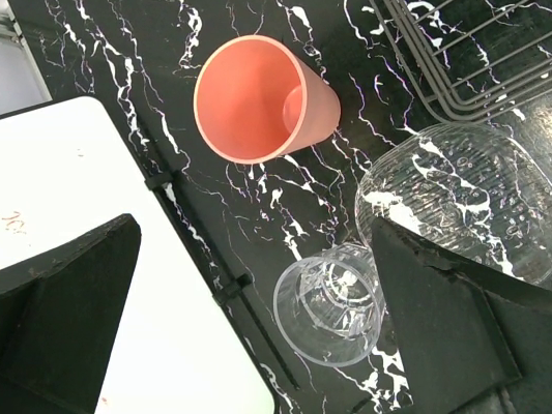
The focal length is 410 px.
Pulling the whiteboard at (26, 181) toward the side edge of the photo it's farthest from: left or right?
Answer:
right
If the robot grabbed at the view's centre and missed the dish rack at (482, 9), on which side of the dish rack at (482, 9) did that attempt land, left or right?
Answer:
left
